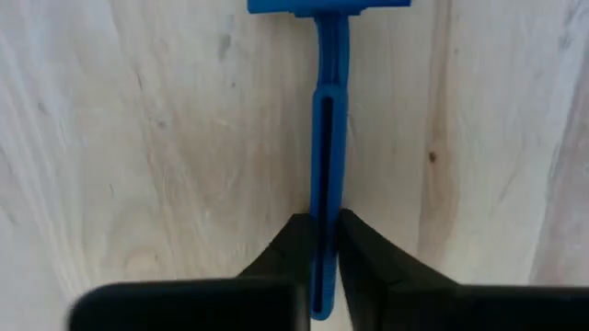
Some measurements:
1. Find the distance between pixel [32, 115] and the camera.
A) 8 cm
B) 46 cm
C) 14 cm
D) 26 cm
A) 8 cm
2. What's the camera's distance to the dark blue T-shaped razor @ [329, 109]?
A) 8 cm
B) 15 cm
A) 8 cm
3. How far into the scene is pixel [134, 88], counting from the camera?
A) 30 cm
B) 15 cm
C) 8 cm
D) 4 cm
C) 8 cm
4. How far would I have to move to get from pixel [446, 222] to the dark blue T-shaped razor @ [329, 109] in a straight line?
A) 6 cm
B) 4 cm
A) 6 cm
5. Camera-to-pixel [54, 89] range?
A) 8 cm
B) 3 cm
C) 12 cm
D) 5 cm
A) 8 cm
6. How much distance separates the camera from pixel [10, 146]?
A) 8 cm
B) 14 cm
A) 8 cm
